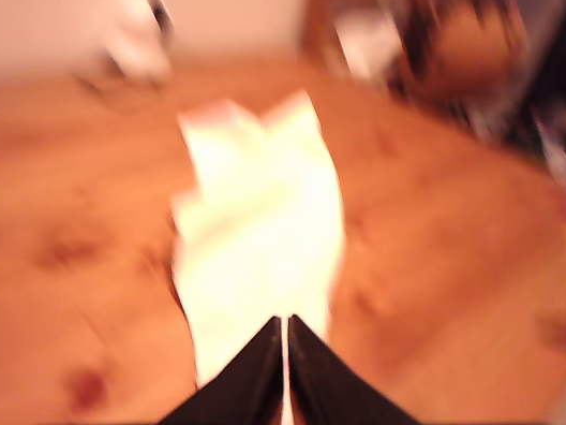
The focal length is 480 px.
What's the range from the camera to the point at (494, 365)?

around 14.0 in

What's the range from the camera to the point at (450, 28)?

around 38.2 in

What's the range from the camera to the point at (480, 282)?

around 16.8 in

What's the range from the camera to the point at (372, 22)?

around 40.6 in

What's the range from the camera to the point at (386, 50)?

around 41.1 in

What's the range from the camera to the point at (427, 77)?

around 40.8 in

